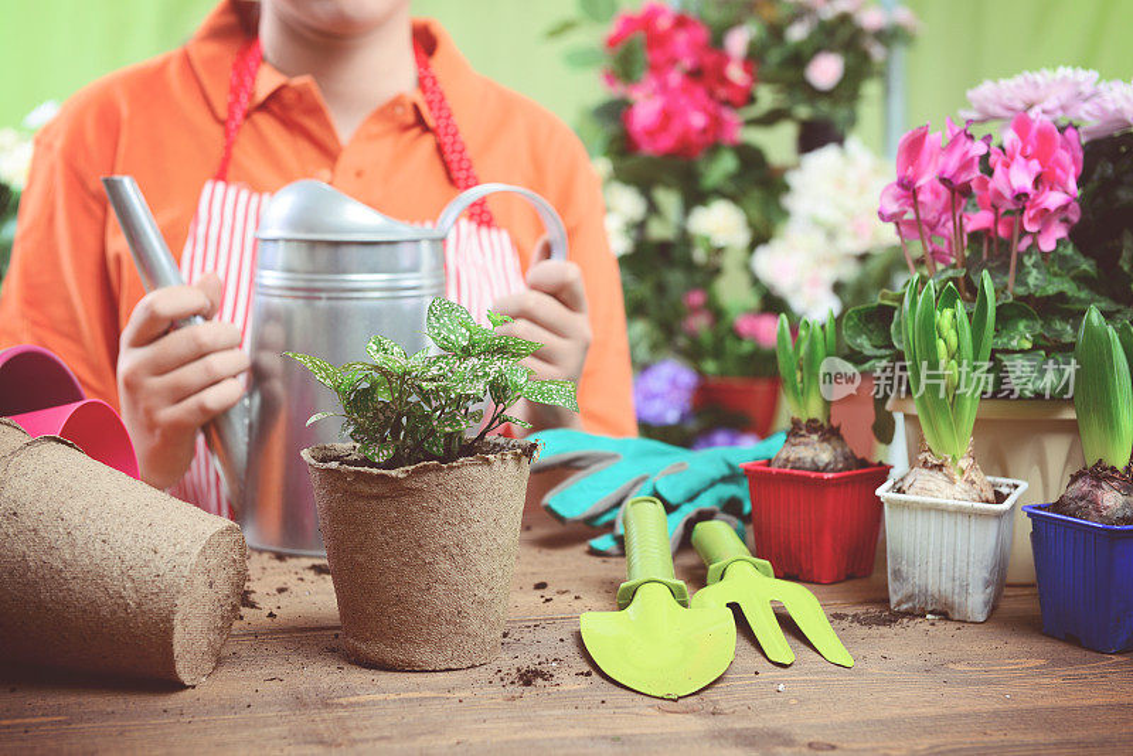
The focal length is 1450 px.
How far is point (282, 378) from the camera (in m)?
0.84
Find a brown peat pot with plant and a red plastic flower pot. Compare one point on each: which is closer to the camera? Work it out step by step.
Brown peat pot with plant: pixel (428, 491), depth ≈ 66.7 cm
Red plastic flower pot: pixel (816, 520), depth ≈ 82.1 cm
Comparison: 66.7 < 82.1
Answer: brown peat pot with plant
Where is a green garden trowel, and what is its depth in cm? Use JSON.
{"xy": [657, 619], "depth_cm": 71.6}
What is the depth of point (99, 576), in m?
0.65
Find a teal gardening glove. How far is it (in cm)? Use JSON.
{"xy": [646, 477], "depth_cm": 95.2}
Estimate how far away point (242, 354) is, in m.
0.88
